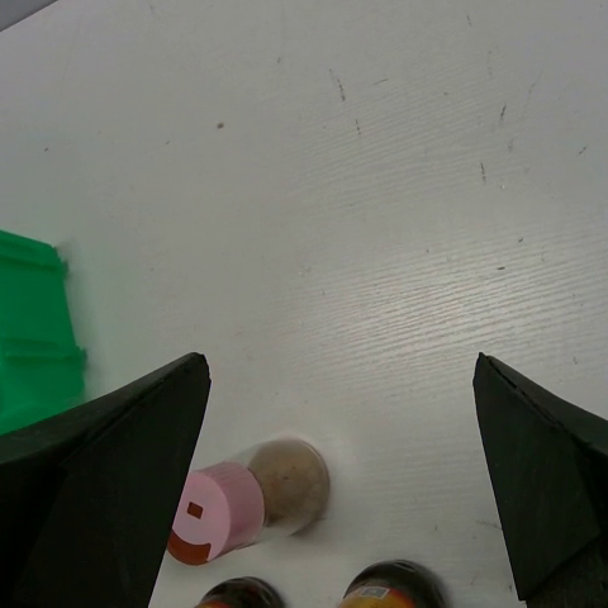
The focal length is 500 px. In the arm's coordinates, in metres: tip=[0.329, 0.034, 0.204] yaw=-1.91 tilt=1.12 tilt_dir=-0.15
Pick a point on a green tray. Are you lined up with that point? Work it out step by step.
Green tray: at (19, 357)
Where the gripper would land if lowered vertically: (454, 390)
Gap right in the picture ≈ -0.318 m
Gap up in the picture ≈ 0.021 m
Picture right, in the arm's axes = (cos(yaw), sin(yaw)) = (cos(-1.91), sin(-1.91)) = (-0.333, -0.943)
Picture up, in the arm's axes = (-sin(yaw), cos(yaw)) = (0.943, -0.333)
Move = gap right × picture right + gap up × picture up = -0.318 × (-0.333, -0.943) + 0.021 × (0.943, -0.333) = (0.126, 0.293) m
Goal = tip + move = (0.329, 0.034) + (0.126, 0.293) = (0.455, 0.327) m
Length of the move = √(0.126² + 0.293²) = 0.319 m
Lined up (within 0.02 m)? 0.319 ≥ 0.02, so no
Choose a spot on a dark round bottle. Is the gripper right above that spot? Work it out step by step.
Dark round bottle: at (399, 583)
Where the gripper would land if lowered vertically: (454, 390)
Gap right in the picture ≈ -0.028 m
Gap up in the picture ≈ -0.112 m
Picture right, in the arm's axes = (cos(yaw), sin(yaw)) = (cos(-1.91), sin(-1.91)) = (-0.333, -0.943)
Picture up, in the arm's axes = (-sin(yaw), cos(yaw)) = (0.943, -0.333)
Move = gap right × picture right + gap up × picture up = -0.028 × (-0.333, -0.943) + (-0.112) × (0.943, -0.333) = (-0.096, 0.064) m
Goal = tip + move = (0.329, 0.034) + (-0.096, 0.064) = (0.233, 0.098) m
Length of the move = √((-0.096)² + 0.064²) = 0.115 m
Lined up (within 0.02 m)? 0.115 ≥ 0.02, so no
